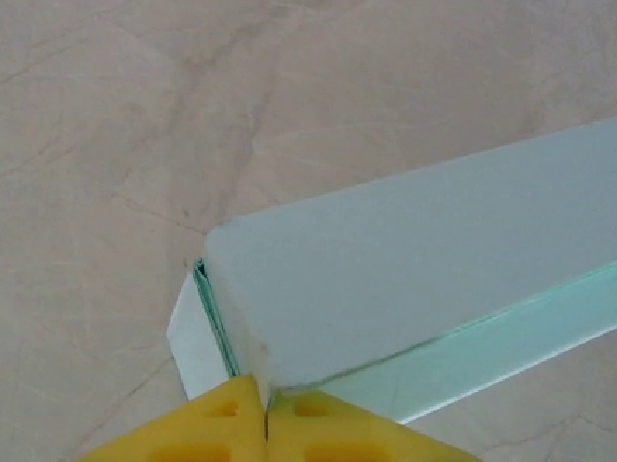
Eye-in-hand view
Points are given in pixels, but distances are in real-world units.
How far is the point at (281, 51) to the point at (575, 374)?
Best guess: 18.0 centimeters.
I'm trying to figure out if the point at (165, 183) or the point at (434, 38) is closer to the camera. Which?
The nearer one is the point at (165, 183).
I wonder if the point at (575, 374) is further away from the camera than the point at (413, 215).
Yes.
Estimate how far from the lens the point at (281, 51) is.
I'd say 23.2 centimeters.
What distance is the point at (387, 257) from the camera at?
9.7 centimeters or so.
Check whether the distance from the camera to the point at (34, 107) is below 30 centimeters.
Yes.
